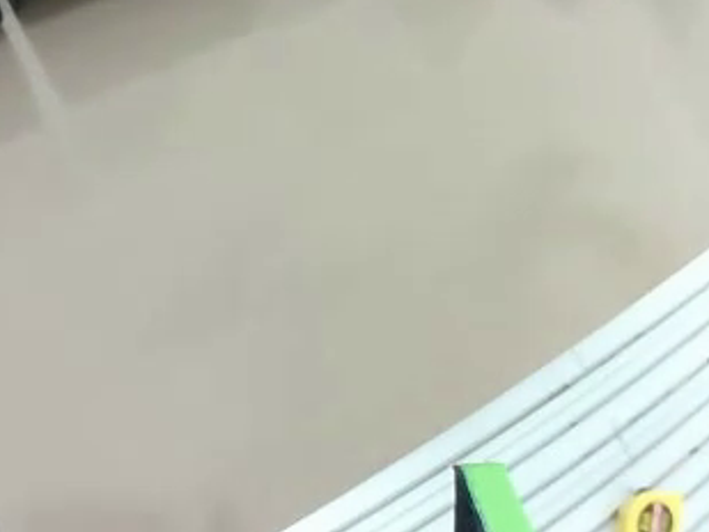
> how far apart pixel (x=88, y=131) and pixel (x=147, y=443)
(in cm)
20.5
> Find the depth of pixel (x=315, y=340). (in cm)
52.2
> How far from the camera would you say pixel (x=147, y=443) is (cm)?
47.9
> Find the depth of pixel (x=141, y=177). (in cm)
52.1
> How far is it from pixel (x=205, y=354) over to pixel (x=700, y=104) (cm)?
45.6
